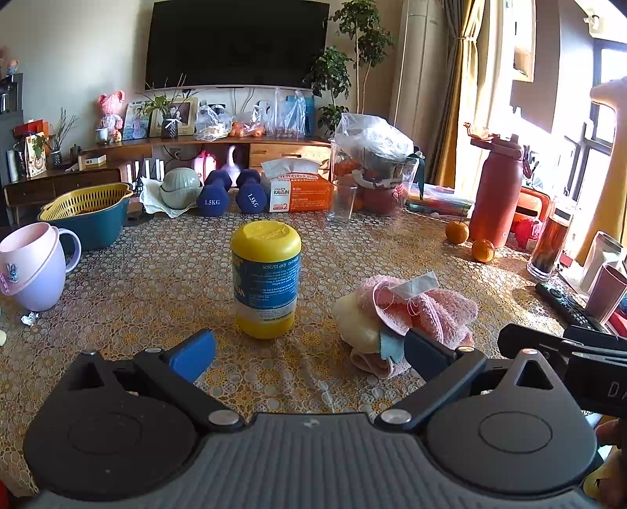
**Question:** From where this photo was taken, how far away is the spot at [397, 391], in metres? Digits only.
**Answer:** 0.241

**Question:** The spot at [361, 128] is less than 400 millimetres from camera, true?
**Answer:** no

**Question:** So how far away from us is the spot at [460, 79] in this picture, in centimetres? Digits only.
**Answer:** 126.2

